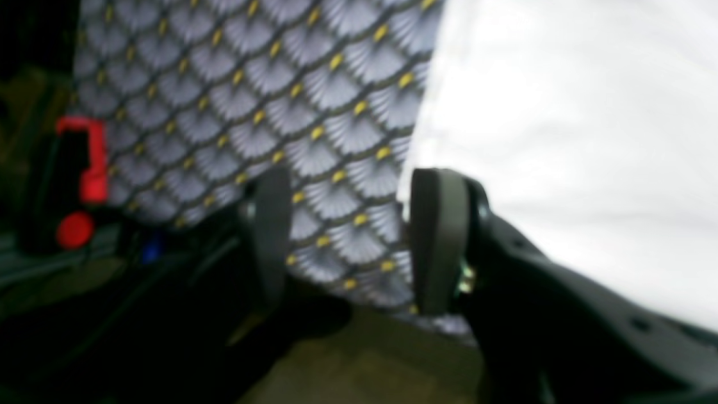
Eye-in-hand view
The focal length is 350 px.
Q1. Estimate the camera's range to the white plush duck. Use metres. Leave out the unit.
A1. Not in frame.

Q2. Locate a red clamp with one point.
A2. (84, 164)

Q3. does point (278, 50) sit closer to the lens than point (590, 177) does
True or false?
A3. False.

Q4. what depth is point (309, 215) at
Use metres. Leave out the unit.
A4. 0.205

